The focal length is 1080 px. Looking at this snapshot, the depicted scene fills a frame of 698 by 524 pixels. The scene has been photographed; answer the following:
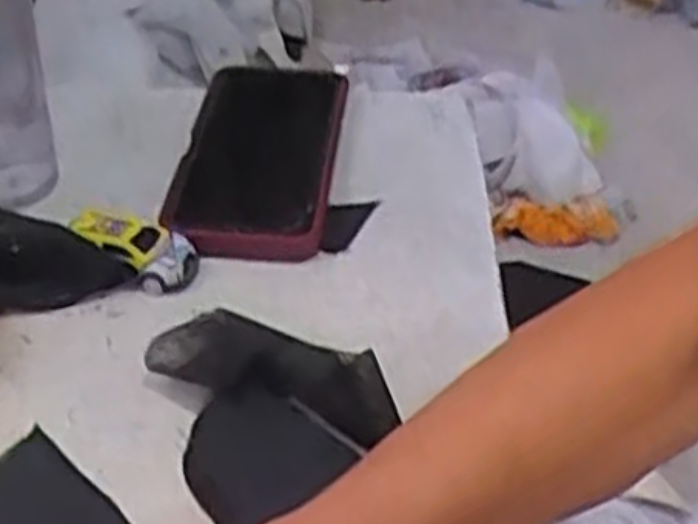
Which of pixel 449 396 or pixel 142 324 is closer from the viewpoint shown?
pixel 449 396

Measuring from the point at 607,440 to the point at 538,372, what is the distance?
0.031 meters

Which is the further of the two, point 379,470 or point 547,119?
point 547,119

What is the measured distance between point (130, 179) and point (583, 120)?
33.12 inches

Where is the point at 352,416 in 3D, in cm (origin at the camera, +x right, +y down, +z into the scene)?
(0.1, 6.0, 41.7)

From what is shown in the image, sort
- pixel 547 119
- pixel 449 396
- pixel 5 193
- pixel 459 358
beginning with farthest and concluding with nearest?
pixel 547 119 → pixel 5 193 → pixel 459 358 → pixel 449 396

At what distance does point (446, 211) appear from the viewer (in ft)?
1.808

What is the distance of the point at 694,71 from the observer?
5.012 ft

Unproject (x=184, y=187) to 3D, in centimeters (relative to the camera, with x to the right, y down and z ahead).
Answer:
(-8.4, -3.8, 55.3)

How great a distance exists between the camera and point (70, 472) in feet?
1.342

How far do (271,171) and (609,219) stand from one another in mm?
762

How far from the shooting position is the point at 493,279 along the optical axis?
509 mm

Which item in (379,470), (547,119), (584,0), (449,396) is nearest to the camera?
(379,470)

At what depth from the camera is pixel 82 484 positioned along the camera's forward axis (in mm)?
405

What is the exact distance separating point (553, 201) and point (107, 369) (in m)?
0.897

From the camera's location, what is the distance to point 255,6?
1.476 m

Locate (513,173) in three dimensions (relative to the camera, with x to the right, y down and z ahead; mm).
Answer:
(188, -101, 1254)

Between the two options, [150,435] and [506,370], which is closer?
[506,370]

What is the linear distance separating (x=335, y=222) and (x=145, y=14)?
86.3 centimetres

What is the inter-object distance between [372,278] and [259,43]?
1.053 meters

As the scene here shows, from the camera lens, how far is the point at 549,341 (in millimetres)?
364

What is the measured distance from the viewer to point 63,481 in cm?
40.6
